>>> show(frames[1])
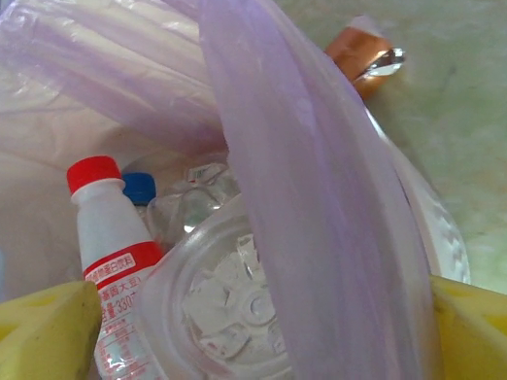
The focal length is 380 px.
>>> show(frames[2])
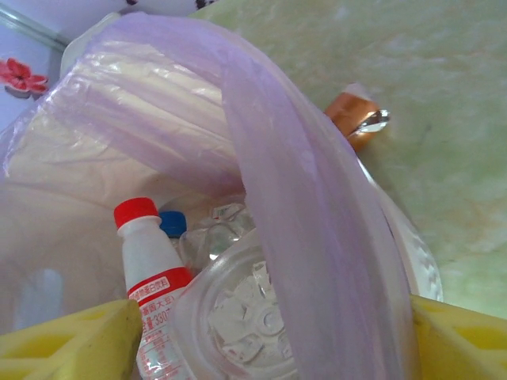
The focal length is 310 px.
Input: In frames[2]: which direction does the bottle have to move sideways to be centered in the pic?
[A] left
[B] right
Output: B
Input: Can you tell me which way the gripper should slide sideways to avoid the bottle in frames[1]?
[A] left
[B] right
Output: B
